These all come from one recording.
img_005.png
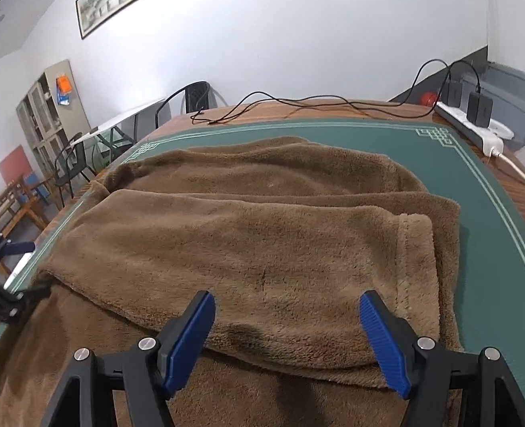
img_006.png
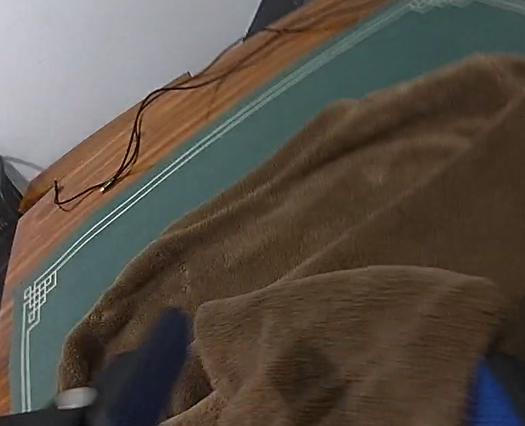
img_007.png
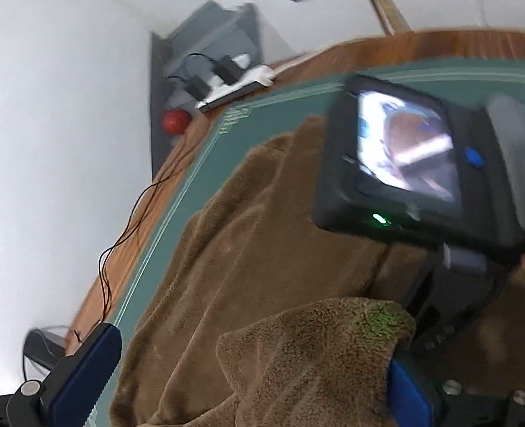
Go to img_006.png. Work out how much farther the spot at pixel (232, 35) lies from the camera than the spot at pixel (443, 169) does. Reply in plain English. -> By about 167.2 centimeters.
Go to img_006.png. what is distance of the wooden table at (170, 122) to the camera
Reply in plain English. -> The camera is 62.1 centimeters from the wooden table at (170, 122).
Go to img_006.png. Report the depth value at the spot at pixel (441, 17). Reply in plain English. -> Its depth is about 44.7 centimeters.
